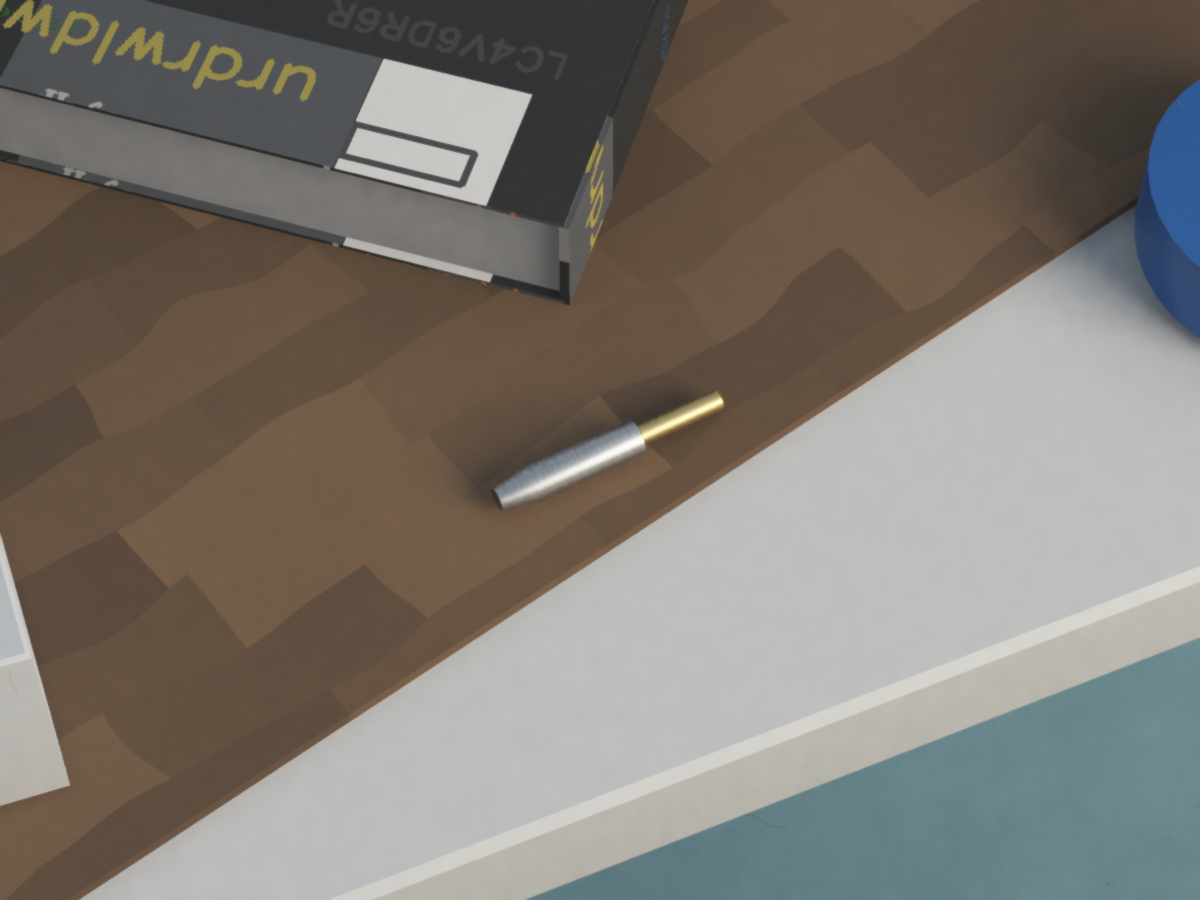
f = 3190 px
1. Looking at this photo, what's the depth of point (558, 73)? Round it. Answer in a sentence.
In this image, the depth of point (558, 73) is roughly 0.61 metres.
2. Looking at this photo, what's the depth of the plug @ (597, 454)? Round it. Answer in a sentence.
In this image, the depth of the plug @ (597, 454) is roughly 0.58 metres.
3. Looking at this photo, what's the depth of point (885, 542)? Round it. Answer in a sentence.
In this image, the depth of point (885, 542) is roughly 0.58 metres.
